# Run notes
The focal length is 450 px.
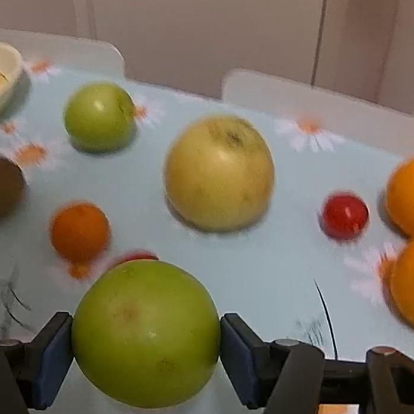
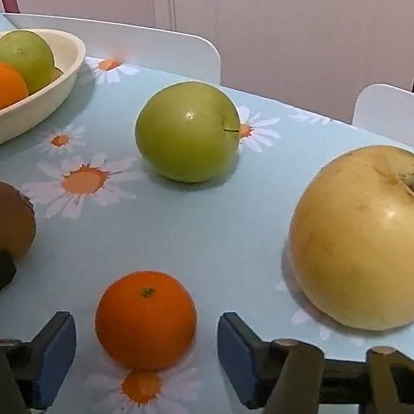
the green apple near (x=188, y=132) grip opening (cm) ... 5.5
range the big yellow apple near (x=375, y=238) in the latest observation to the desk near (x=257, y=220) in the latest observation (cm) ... 8.5
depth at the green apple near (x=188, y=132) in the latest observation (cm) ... 21.2
